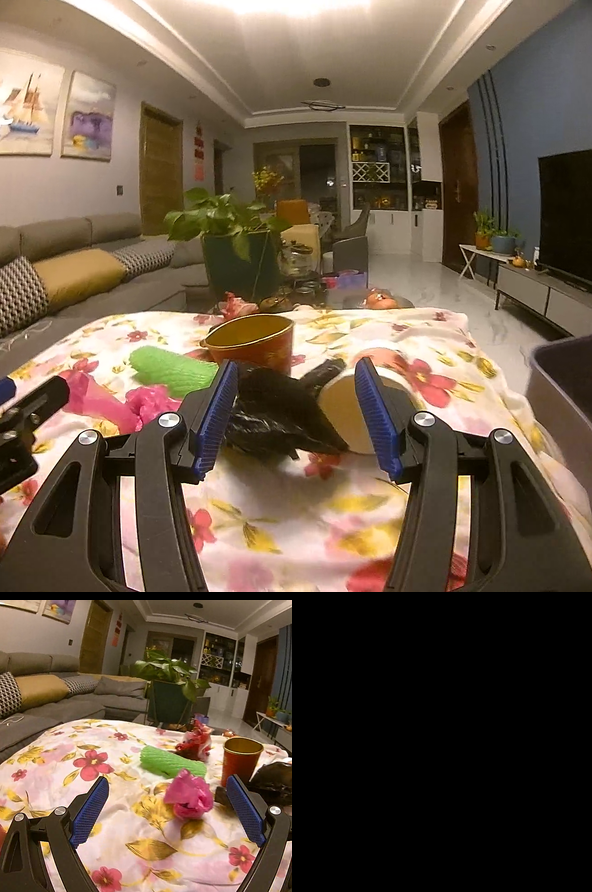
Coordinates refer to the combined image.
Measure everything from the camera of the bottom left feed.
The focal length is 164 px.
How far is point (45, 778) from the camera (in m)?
0.184
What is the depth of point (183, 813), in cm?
18.5
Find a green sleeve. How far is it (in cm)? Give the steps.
Location: (170, 763)
Edge pixels: (139, 756), (204, 777)
Apparent size = sqrt((204 - 139)^2 + (777 - 756)^2) = 68 px
Actual size ≈ 11.9 cm
Depth = focal length * actual size / apparent size = 164 * 11.9 / 68 = 28.7 cm
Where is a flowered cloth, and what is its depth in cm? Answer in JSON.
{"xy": [36, 756], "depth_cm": 22.1}
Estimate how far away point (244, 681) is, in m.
4.146
